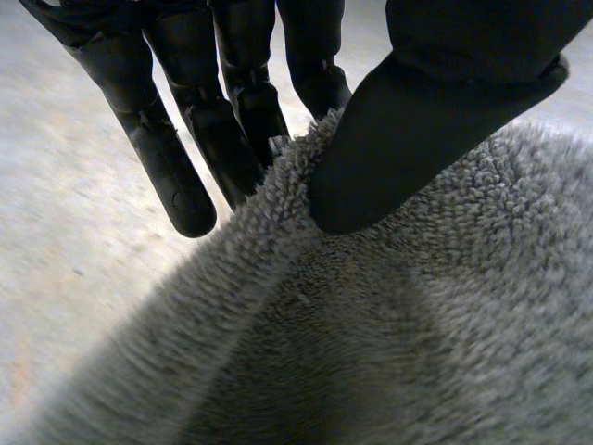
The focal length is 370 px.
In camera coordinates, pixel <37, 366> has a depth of 54 cm.
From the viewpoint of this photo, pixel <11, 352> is 55 cm away.
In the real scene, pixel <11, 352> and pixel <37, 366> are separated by 5 cm, point to point.
